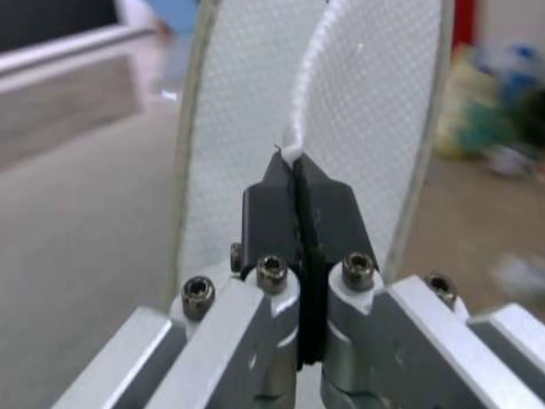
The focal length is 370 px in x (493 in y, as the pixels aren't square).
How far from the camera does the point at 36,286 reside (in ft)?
3.81

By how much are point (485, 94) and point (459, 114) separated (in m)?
0.10

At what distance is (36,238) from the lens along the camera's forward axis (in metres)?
1.39

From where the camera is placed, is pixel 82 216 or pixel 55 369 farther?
pixel 82 216

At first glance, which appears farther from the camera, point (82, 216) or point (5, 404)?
point (82, 216)

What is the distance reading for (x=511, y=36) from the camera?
136.3cm

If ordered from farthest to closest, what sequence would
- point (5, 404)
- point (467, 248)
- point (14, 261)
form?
point (14, 261)
point (467, 248)
point (5, 404)

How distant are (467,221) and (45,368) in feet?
3.95

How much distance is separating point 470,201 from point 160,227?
106.9 cm

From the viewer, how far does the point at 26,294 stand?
1136 millimetres

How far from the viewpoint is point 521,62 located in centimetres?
122.9

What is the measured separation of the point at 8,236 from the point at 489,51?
195.9 cm

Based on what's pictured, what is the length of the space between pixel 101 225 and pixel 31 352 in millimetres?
509

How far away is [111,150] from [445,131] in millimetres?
1656

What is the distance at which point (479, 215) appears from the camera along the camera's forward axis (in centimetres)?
113.8

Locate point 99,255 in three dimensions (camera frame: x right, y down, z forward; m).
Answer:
(-0.601, 0.132, 1.255)

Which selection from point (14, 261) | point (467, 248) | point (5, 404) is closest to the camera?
point (5, 404)

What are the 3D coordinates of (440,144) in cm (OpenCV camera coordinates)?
(64.4, -17.7, 142.0)

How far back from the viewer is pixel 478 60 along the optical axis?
137.8 centimetres

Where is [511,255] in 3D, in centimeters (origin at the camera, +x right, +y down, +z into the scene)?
(62.3, 9.9, 98.2)

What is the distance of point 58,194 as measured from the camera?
1.65 meters

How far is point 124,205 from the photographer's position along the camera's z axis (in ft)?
4.92

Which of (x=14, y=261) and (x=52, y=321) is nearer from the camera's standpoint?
(x=52, y=321)
